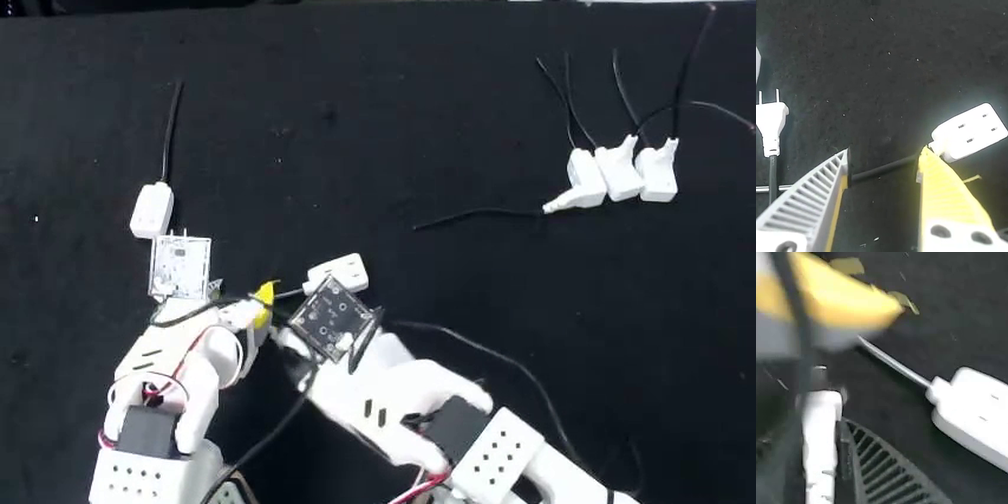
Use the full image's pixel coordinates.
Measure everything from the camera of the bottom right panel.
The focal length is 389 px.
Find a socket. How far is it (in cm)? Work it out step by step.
Pixel: (1000, 421)
Endpoints: (940, 429), (971, 369)
Size in pixels = sqrt((971 - 940)^2 + (429 - 369)^2) = 68 px
Actual size: about 3.1 cm
Depth = focal length * actual size / size in pixels = 389 * 3.1 / 68 = 17.7 cm
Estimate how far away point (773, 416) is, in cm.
18.6
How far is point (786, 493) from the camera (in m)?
0.096
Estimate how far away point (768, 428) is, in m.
0.184
